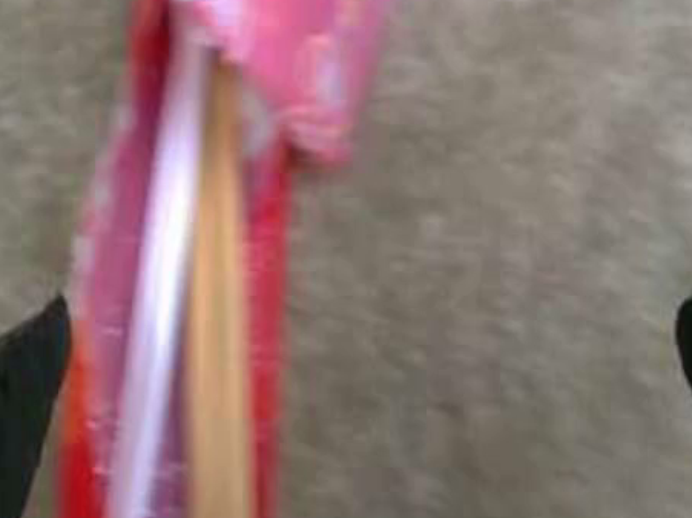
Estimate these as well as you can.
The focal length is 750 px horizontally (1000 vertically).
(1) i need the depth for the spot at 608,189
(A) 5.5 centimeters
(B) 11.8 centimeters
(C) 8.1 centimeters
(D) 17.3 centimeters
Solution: D
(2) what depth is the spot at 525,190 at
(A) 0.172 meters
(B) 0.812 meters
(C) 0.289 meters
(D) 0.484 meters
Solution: A
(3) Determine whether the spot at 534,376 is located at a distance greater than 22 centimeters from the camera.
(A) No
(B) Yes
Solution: A
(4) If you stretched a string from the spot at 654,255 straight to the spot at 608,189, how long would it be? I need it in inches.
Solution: 0.6 inches
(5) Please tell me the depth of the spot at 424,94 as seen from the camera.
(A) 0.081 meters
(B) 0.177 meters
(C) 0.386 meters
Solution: B
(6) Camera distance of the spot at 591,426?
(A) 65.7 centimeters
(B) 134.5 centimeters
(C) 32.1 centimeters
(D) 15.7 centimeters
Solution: D
